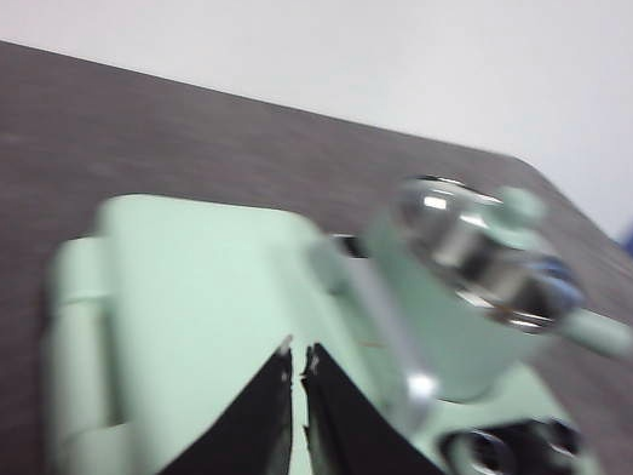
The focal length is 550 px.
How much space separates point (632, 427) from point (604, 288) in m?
0.285

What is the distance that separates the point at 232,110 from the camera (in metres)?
0.733

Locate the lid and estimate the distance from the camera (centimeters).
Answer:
(484, 261), 39.7 centimeters

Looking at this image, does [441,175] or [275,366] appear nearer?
[275,366]

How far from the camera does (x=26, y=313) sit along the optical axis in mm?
364

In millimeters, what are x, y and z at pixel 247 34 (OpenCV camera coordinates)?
(-91, -267, 718)

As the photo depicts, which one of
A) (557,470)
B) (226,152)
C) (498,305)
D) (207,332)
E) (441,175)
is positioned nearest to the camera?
(207,332)

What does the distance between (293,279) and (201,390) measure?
11.6 centimetres

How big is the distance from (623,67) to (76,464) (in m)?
1.152

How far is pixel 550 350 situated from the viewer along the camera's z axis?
0.622m

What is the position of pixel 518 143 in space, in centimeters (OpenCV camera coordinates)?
(40.3, -18.8, 111.1)

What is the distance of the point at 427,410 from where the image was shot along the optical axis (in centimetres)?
29.5

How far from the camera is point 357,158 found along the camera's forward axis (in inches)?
31.20

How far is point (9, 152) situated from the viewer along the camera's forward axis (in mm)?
475

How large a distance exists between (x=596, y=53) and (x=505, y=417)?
84.0 centimetres

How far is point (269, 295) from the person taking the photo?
1.140ft

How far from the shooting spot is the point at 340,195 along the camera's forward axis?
684mm

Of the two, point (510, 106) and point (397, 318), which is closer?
point (397, 318)
